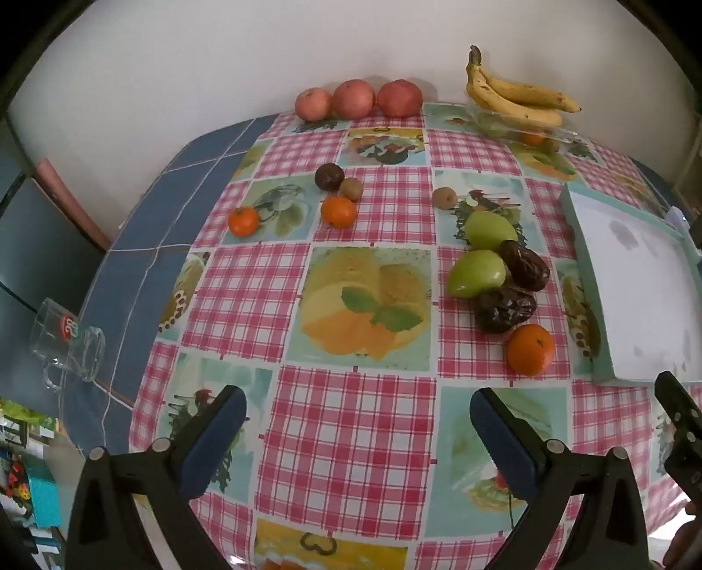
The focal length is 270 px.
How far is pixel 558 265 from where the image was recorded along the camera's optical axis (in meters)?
0.211

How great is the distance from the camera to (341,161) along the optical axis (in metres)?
0.316

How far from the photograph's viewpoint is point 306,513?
0.492 ft

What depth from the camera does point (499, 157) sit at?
0.284m

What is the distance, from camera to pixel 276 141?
0.377 metres

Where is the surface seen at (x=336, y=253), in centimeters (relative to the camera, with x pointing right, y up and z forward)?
(-1.8, 5.2, 25.1)

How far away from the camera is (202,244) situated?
29.1 centimetres

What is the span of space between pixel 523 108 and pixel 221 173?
19.03 inches

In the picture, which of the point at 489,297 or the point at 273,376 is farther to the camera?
the point at 273,376

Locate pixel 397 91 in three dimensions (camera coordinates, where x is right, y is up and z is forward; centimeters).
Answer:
(6.7, 34.8, 32.5)

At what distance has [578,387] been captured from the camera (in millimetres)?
161

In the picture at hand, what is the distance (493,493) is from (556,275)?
7.98 inches

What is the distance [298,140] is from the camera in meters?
0.366

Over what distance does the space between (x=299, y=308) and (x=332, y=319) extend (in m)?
0.033

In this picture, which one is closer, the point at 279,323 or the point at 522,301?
the point at 522,301

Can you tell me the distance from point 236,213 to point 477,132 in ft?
1.231

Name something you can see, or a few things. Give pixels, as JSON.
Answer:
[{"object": "glass mug", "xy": [70, 347]}]

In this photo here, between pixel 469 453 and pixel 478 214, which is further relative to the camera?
pixel 478 214
